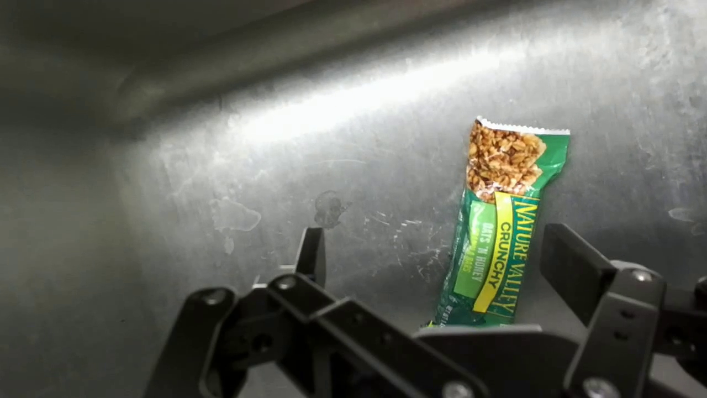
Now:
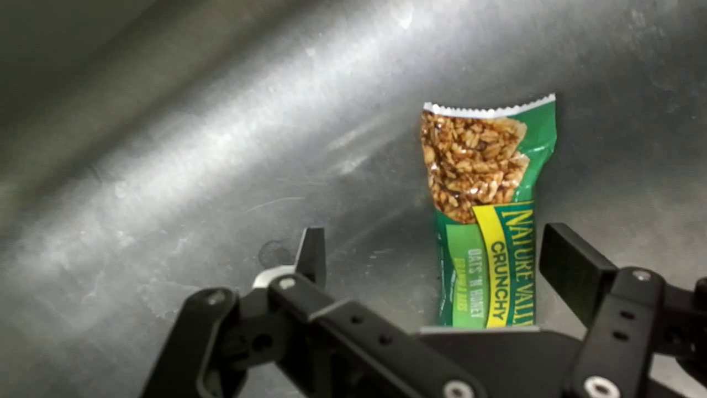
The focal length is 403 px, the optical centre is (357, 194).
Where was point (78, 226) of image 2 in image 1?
[189, 138]
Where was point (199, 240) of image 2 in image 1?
[274, 175]
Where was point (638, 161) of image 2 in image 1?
[619, 199]
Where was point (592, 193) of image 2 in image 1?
[581, 216]
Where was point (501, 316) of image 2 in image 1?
[495, 284]
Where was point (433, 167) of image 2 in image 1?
[473, 158]
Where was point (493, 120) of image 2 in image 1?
[524, 134]
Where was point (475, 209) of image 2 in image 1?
[496, 193]
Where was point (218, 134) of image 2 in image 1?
[322, 98]
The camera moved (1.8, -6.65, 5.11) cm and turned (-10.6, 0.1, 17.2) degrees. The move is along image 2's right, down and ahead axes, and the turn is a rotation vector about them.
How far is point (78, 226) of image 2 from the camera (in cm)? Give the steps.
Match in image 1: (189, 138)
Lens distortion: small
Corrected for the turn = (189, 138) rotated by (10.6, -0.1, -17.2) degrees = (162, 115)
Shift in y = 115 - 226 = -111 px
Pixels from centre = 115 - 194 = -79 px
Depth = (focal length · move down - pixels from centre · move ahead) / shift = (403 · (-6.65) - (-79) · 5.11) / (-111) = (-2679.95 - (-403.69)) / (-111) = -2276.26 / (-111) = 20.5 cm
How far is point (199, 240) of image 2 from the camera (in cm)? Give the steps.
Match in image 1: (274, 175)
Lens distortion: small
Corrected for the turn = (274, 175) rotated by (10.6, -0.1, -17.2) degrees = (258, 126)
Shift in y = 126 - 240 = -114 px
Pixels from centre = 126 - 194 = -68 px
Depth = (focal length · move down - pixels from centre · move ahead) / shift = (403 · (-6.65) - (-68) · 5.11) / (-114) = (-2679.95 - (-347.48)) / (-114) = -2332.47 / (-114) = 20.5 cm
